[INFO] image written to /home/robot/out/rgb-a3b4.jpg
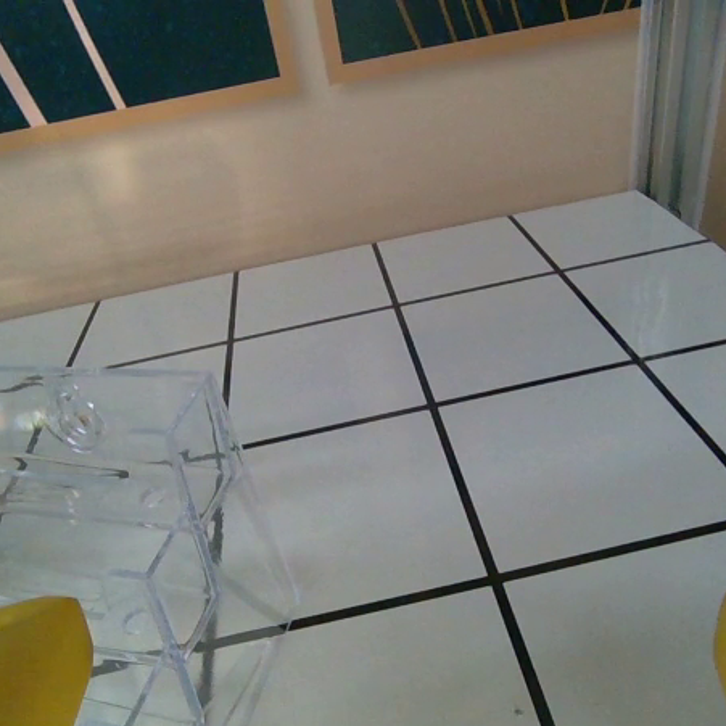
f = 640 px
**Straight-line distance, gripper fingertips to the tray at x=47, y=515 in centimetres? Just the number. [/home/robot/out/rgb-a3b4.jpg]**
23.6

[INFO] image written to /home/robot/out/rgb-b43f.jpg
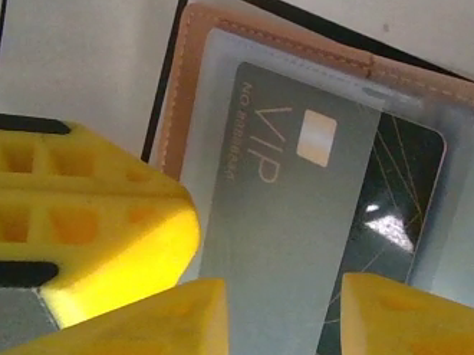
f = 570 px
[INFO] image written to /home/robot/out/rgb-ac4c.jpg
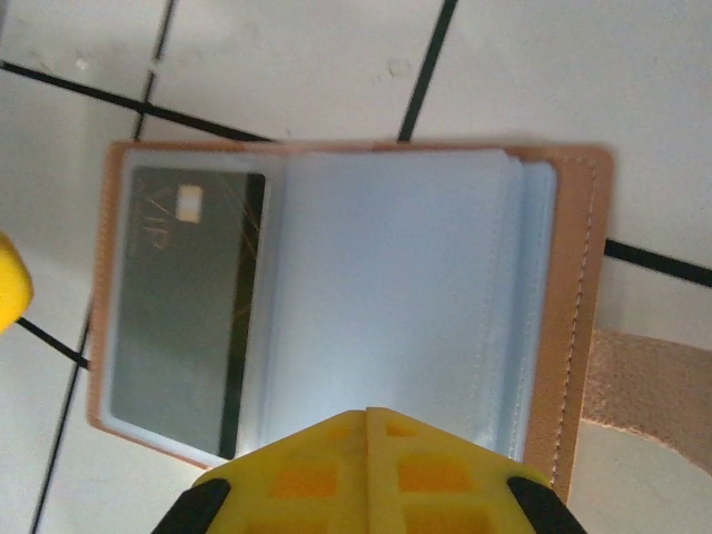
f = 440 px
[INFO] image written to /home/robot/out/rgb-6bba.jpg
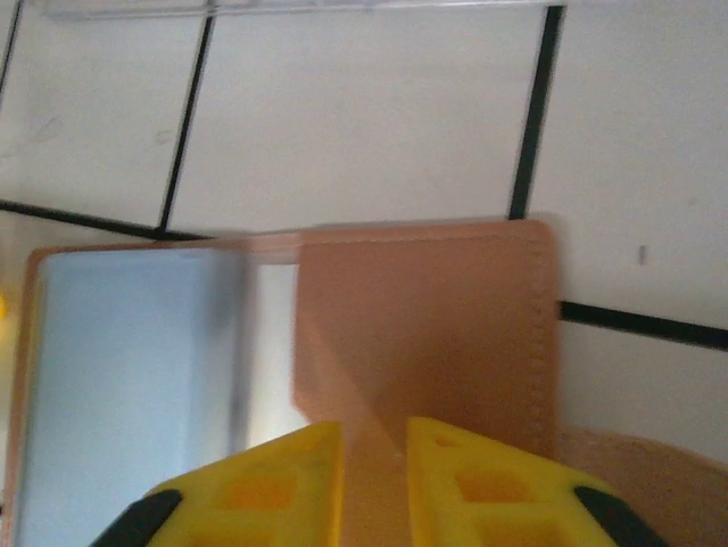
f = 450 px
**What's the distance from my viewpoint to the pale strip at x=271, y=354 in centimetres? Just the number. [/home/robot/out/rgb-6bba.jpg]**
11.4

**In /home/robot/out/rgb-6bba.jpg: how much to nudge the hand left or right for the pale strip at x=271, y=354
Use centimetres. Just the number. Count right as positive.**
-2.6

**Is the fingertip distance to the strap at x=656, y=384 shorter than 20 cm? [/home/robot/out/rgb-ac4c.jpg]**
Yes

